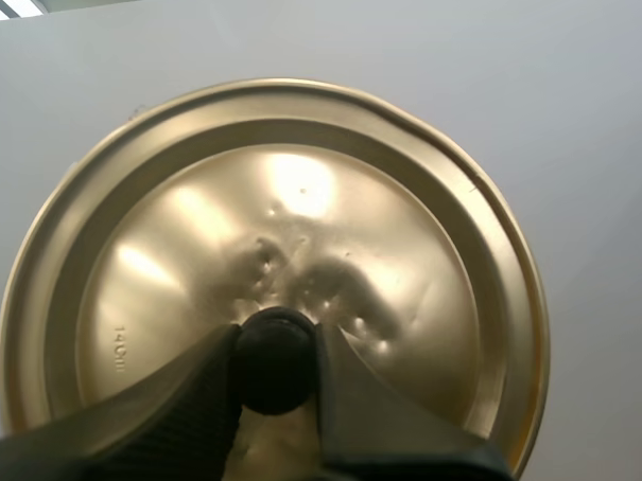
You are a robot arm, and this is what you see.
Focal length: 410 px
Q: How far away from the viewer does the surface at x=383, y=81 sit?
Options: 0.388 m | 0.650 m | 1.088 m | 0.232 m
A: 0.388 m
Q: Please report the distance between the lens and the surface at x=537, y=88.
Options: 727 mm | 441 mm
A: 441 mm
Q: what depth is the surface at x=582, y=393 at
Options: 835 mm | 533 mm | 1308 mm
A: 533 mm
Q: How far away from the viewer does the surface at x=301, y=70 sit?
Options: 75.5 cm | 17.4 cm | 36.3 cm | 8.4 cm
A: 36.3 cm
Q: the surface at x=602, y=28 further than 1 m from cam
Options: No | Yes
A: No
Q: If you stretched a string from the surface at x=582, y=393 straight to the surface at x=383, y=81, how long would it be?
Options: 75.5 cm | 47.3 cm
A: 47.3 cm
